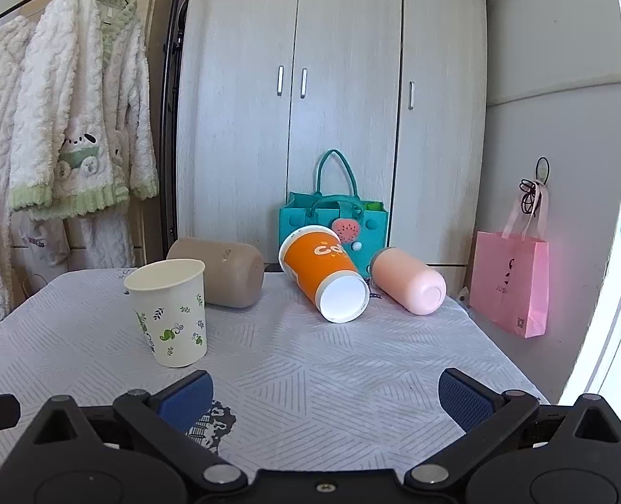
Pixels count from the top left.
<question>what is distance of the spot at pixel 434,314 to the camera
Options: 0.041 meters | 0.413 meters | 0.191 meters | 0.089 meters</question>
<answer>0.413 meters</answer>
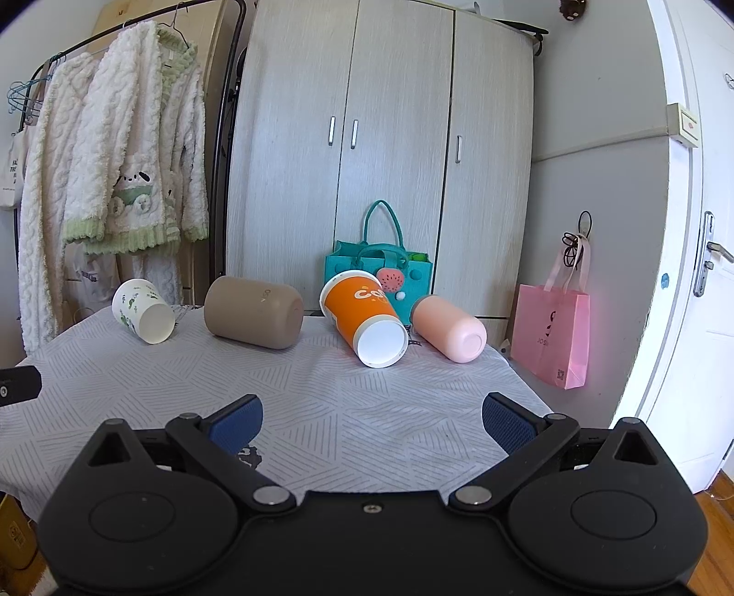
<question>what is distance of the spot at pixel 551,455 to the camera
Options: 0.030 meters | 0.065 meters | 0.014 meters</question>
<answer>0.065 meters</answer>
